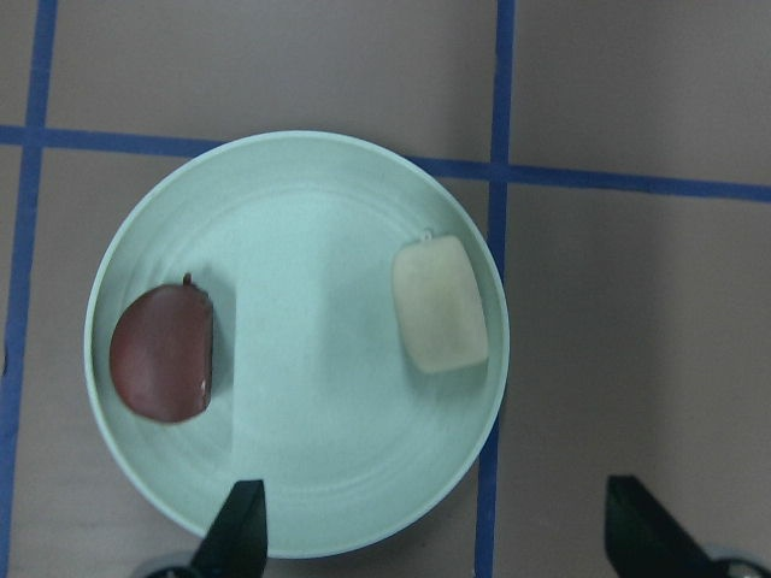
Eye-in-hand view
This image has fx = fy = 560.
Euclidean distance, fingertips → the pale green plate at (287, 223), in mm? 155 millimetres.
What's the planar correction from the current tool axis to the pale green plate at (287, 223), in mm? Left: 62 millimetres / up: 78 millimetres.
